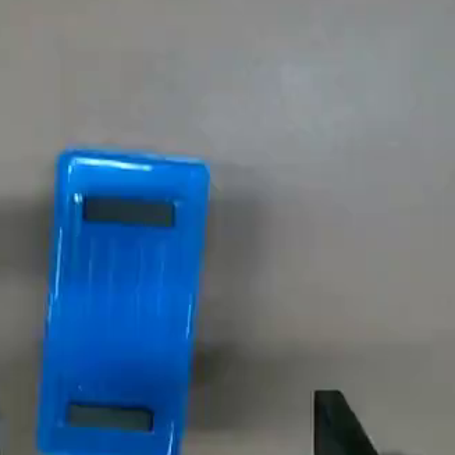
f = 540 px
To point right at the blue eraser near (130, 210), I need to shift 11 mm to the left and 50 mm up.
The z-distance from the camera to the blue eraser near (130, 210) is 179 mm.
